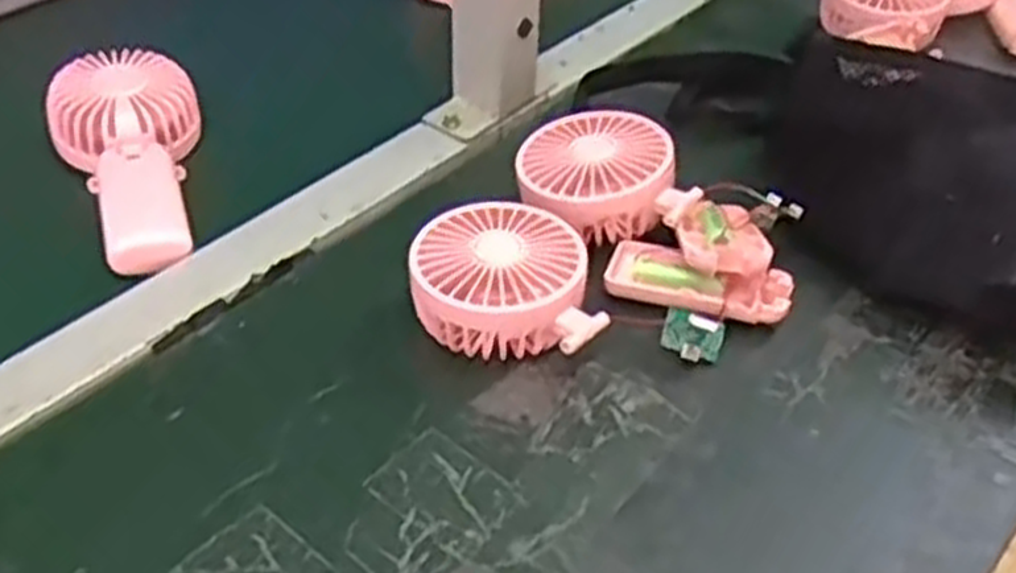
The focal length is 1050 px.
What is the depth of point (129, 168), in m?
0.57
